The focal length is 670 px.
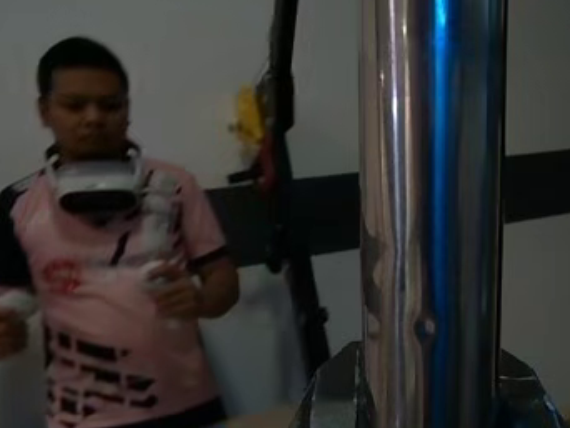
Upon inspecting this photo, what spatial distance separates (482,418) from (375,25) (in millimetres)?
45

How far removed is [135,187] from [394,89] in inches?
47.08

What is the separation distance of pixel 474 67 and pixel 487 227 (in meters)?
0.017

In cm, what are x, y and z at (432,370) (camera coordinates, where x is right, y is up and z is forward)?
(1.6, -1.7, 6.7)

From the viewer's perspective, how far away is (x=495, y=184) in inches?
2.78

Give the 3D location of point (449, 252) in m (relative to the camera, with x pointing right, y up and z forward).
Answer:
(0.017, -0.004, 0.068)

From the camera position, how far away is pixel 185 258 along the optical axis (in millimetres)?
1301

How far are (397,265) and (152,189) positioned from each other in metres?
1.226

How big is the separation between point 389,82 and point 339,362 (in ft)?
0.120

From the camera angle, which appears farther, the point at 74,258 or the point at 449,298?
the point at 74,258

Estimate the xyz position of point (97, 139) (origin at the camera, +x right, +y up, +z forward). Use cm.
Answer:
(-32.1, 12.6, 121.4)

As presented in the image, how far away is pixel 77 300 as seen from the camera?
3.869 feet

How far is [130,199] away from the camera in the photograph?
4.019 feet

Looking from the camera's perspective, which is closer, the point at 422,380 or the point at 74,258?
the point at 422,380

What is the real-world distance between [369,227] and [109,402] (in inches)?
45.68

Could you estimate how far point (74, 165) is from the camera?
121.8 centimetres

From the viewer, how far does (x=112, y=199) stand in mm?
1208

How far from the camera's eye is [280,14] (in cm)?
136.6

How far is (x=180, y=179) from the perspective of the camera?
1308 mm

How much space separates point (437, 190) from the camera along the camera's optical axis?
0.225 ft
